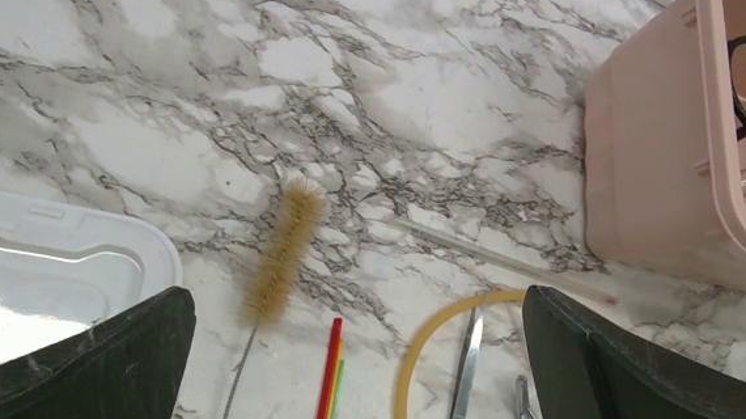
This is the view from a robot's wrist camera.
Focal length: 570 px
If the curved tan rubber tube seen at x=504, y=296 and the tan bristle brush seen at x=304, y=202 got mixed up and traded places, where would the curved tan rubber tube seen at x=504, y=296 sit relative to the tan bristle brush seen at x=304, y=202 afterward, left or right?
left
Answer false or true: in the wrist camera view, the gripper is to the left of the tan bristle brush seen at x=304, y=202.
false
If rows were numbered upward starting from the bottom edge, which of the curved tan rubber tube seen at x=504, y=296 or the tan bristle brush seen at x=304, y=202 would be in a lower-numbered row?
the curved tan rubber tube
